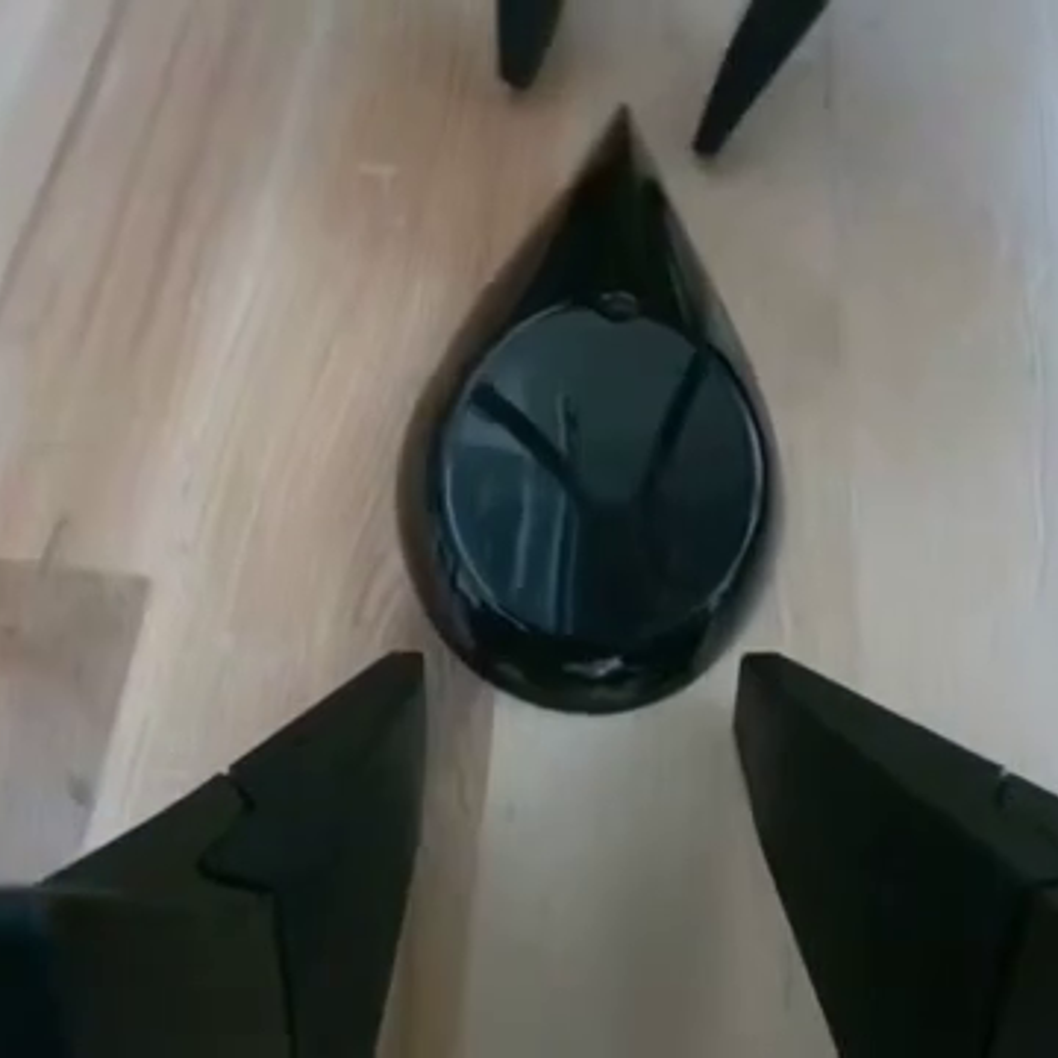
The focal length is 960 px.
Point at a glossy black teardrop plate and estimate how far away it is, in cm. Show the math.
Location: (589, 454)
Endpoints: (400, 524), (740, 356)
Size in the image = √((740 − 400)² + (524 − 356)²) = 379 px
True size ≈ 4.6 cm
Depth = focal length × true size ÷ size in the image = 960 × 4.6 ÷ 379 = 11.7 cm
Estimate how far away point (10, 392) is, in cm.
12.9
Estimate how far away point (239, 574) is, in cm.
11.9
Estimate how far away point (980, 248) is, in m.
0.146
